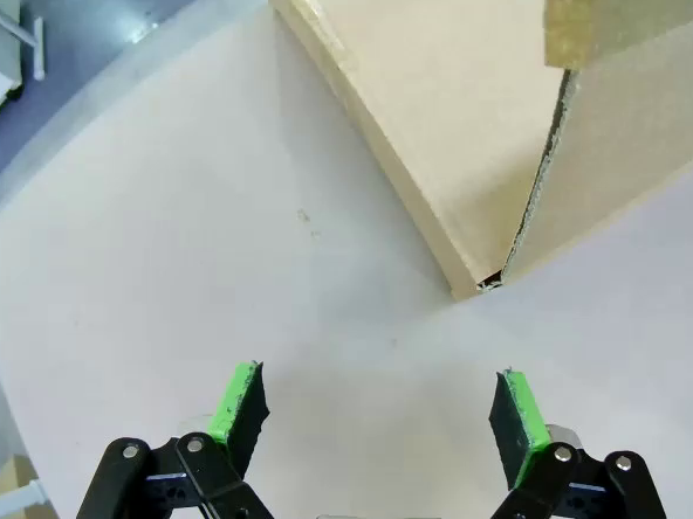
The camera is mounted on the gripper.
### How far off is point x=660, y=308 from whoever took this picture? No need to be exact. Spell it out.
twenty-one centimetres

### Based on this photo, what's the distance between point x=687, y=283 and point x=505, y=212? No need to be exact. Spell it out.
thirteen centimetres

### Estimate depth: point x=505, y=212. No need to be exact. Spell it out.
twenty-three centimetres

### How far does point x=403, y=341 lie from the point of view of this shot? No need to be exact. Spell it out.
twenty-three centimetres

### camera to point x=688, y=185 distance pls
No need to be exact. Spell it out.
twenty-one centimetres

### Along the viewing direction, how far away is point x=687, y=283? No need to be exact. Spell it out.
twenty-one centimetres

